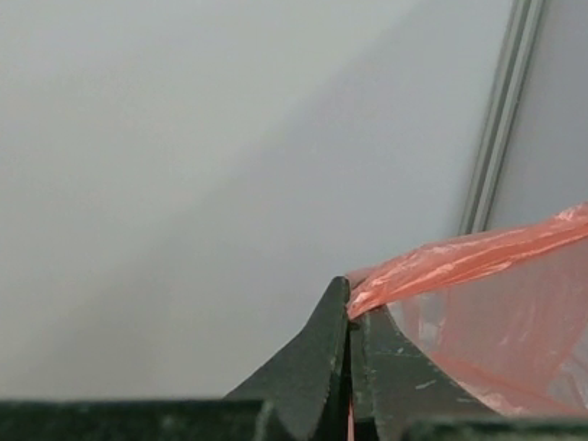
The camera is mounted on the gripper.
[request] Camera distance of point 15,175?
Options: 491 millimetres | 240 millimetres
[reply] 491 millimetres
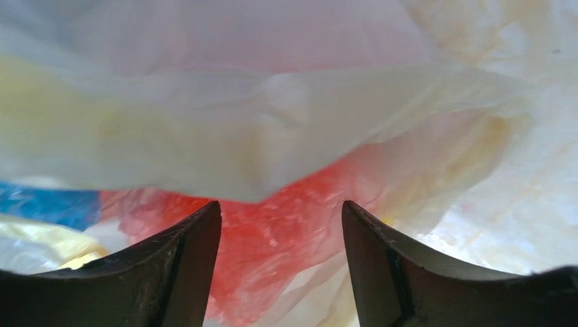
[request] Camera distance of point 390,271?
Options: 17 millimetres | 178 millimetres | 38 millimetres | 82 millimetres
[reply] 82 millimetres
